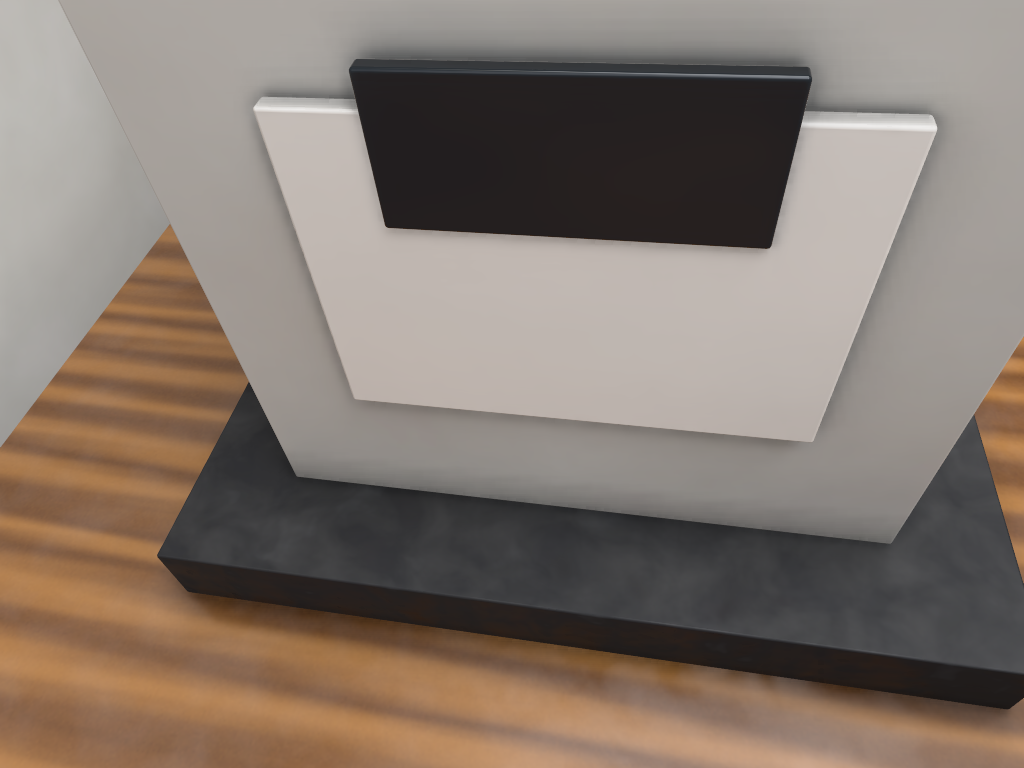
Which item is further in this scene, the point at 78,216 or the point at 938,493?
the point at 78,216

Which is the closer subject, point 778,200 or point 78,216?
point 778,200

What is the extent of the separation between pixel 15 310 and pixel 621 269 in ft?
3.919

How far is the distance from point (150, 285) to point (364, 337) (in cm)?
54.1

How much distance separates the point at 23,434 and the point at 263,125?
54.8 cm

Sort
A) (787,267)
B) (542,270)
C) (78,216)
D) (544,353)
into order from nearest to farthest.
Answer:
(787,267)
(542,270)
(544,353)
(78,216)

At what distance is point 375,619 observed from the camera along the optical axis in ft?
1.865

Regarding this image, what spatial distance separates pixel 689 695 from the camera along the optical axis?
1.696ft

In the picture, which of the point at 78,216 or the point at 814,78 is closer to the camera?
the point at 814,78

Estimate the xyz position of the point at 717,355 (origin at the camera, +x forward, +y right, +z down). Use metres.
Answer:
(0.391, 0.108, -0.015)

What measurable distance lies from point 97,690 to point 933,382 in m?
0.592

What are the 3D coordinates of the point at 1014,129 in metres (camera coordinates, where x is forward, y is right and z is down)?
(0.288, 0.194, -0.098)

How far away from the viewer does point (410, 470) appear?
55.0 centimetres

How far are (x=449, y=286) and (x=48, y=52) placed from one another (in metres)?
1.205

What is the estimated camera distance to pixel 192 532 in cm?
56.0

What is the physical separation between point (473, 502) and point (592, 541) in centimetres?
9.4

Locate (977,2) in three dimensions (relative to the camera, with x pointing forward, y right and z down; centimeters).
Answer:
(25.8, 16.1, -13.2)

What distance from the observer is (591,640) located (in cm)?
52.8

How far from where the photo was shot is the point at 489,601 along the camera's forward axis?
0.509m

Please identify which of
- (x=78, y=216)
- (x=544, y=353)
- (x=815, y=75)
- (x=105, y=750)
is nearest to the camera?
(x=815, y=75)

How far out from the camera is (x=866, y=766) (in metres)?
0.481

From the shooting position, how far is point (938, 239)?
1.083ft

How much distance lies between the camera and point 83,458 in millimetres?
690
